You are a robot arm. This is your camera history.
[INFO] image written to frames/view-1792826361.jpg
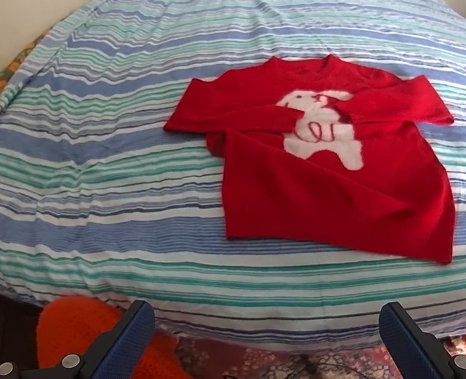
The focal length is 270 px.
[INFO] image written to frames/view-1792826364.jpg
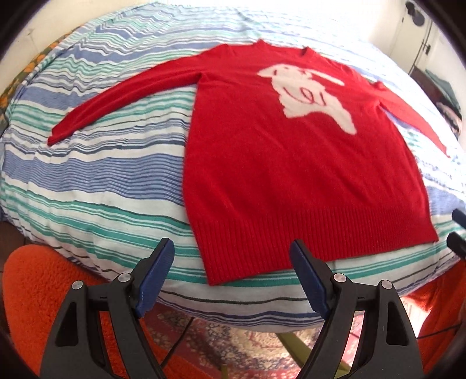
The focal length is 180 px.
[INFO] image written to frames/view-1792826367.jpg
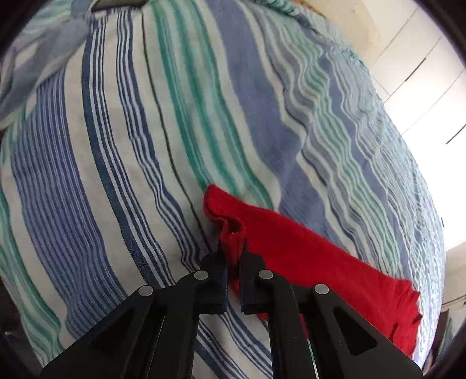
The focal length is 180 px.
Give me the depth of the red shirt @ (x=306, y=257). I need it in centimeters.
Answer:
12.4
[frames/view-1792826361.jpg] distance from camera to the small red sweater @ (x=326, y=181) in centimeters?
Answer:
31.3
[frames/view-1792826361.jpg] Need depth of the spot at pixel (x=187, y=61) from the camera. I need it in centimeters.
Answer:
61.1
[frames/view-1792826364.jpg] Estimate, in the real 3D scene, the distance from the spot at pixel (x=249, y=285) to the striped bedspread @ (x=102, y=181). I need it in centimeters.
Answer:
16.9
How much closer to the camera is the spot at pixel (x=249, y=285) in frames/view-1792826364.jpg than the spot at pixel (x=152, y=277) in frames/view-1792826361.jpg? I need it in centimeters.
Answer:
17.8
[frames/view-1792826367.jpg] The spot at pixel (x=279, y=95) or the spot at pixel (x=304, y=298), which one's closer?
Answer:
spot at pixel (x=304, y=298)
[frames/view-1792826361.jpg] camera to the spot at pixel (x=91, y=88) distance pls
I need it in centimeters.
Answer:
59.6
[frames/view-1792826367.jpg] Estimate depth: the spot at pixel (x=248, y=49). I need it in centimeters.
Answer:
14.3
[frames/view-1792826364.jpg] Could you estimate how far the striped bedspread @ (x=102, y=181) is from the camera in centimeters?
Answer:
15.2
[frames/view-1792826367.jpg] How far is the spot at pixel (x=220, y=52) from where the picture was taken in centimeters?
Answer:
13.1
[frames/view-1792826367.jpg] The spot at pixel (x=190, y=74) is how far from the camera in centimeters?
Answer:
12.3
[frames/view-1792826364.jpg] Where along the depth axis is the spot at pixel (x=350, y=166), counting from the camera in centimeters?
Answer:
16.0
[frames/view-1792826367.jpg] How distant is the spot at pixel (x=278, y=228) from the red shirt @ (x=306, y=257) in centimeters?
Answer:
3.5
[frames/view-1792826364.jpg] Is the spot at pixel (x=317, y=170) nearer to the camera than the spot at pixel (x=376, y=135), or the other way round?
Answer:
spot at pixel (x=317, y=170)
